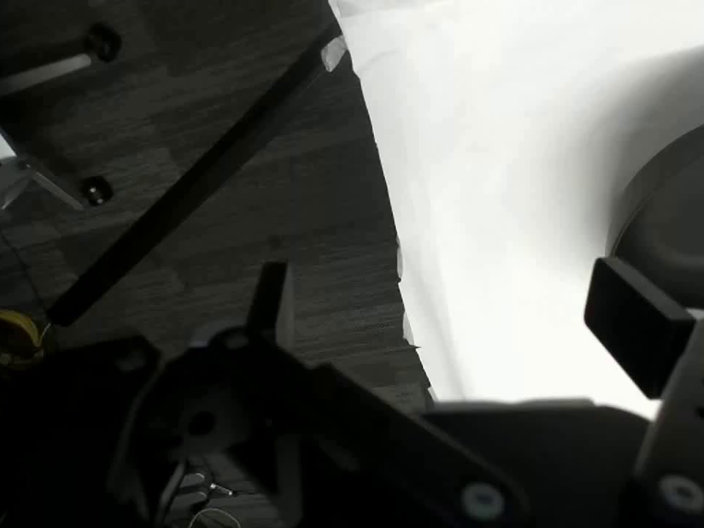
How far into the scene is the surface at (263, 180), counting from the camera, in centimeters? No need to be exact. 129 cm
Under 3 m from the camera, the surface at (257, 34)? yes
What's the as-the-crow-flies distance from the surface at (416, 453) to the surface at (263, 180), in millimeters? 1259 mm
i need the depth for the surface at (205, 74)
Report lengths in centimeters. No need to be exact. 117 cm
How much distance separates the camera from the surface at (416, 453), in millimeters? 75 mm
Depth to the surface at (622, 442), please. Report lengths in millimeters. 85 mm
